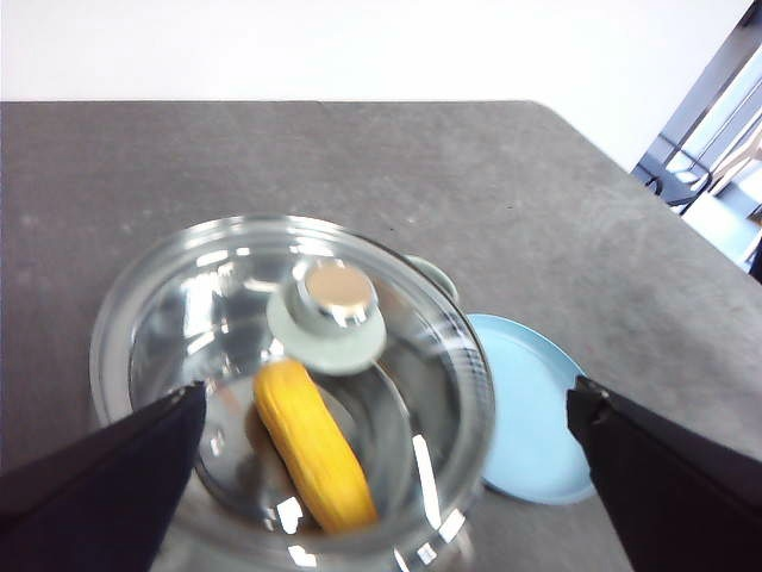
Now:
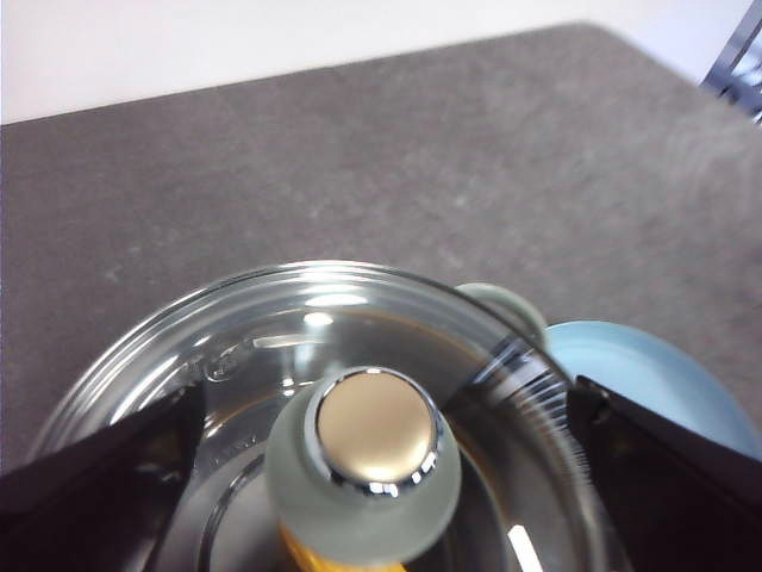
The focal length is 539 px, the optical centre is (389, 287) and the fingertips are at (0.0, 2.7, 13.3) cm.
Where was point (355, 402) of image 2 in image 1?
[328, 277]
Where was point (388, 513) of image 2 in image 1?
[338, 345]
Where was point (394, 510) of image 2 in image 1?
[341, 344]
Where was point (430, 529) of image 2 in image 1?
[360, 358]
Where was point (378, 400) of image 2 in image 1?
[341, 279]
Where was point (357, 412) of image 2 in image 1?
[328, 283]
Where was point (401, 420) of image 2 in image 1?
[353, 291]
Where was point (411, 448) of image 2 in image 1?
[356, 304]
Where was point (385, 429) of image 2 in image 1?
[343, 293]
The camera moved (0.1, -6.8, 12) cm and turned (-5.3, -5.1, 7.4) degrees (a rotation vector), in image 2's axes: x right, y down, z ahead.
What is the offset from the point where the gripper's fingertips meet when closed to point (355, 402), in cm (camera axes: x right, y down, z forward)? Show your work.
Same point in image 1: (328, 277)
Lens distortion: small
With the camera's turn undone = (328, 277) rotated by (5.3, 5.1, -7.4) degrees = (372, 232)
Disparity in y = 232 − 402 = -170 px
Pixels from centre = 232 − 287 = -55 px
Depth = (focal length × move down − pixels from centre × move ahead) / disparity = (539 × (-6.8) − (-55) × 12) / (-170) = (-3665.2 − (-660)) / (-170) = -3005.2 / (-170) = 17.7 cm
Right of the camera = (x − centre x) × depth / focal length = (355 − 389) × 17.7 / 539 = -1.1 cm
Down from the camera = (y − centre y) × depth / focal length = (402 − 287) × 17.7 / 539 = 3.8 cm
Offset = (right, down, depth) − fingertips = (-1.1, 3.8, 17.7) − (0.0, 2.7, 13.3) = (-1.1, 1.1, 4.4) cm
If I closed now, would that point be between the fingertips? no
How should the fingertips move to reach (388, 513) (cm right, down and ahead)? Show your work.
Same point in image 1: (338, 345)
Lens distortion: small
With the camera's turn undone = (338, 345) rotated by (5.3, 5.1, -7.4) degrees = (391, 298)
Disparity in y = 298 − 513 = -215 px
Pixels from centre = 298 − 287 = 11 px
Depth = (focal length × move down − pixels from centre × move ahead) / disparity = (539 × (-6.8) − 11 × 12) / (-215) = (-3665.2 − 132) / (-215) = -3797.2 / (-215) = 17.7 cm
Right of the camera = (x − centre x) × depth / focal length = (388 − 389) × 17.7 / 539 = 0.0 cm
Down from the camera = (y − centre y) × depth / focal length = (513 − 287) × 17.7 / 539 = 7.4 cm
Offset = (right, down, depth) − fingertips = (0.0, 7.4, 17.7) − (0.0, 2.7, 13.3) = (0.0, 4.7, 4.4) cm
If I closed now, would that point be between the fingertips? no
